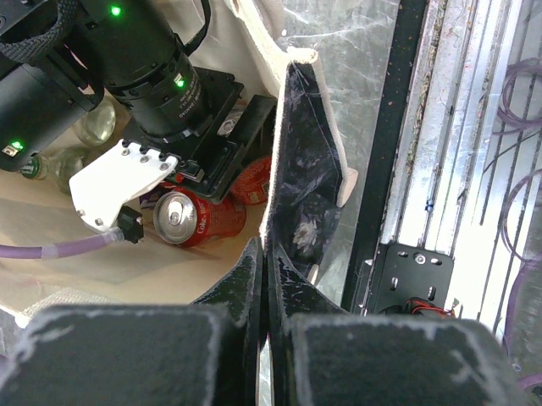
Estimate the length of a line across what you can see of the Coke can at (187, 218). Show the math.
True span ~ 10.0 cm
Edges: (154, 212), (242, 229)
Span in pixels = sqrt((242 - 154)**2 + (229 - 212)**2) = 90 px
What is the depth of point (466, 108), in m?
0.358
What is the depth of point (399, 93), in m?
0.386
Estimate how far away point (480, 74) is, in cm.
35.3
